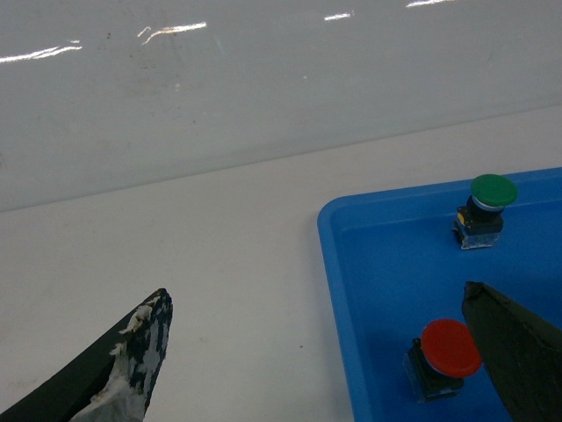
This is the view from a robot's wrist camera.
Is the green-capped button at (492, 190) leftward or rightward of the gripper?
right
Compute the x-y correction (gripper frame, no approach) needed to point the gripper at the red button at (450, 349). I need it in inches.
3.7 in right, 4.5 in down
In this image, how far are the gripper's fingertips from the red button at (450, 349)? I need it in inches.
6.6 in
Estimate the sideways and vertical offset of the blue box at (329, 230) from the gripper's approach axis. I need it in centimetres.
3.4 cm right, 12.0 cm down
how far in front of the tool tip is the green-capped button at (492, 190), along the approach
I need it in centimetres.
20.5 cm
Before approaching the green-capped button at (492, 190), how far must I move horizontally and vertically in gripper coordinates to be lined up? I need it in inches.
6.8 in right, 2.6 in down
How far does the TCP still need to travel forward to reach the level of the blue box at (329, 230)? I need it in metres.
0.226 m
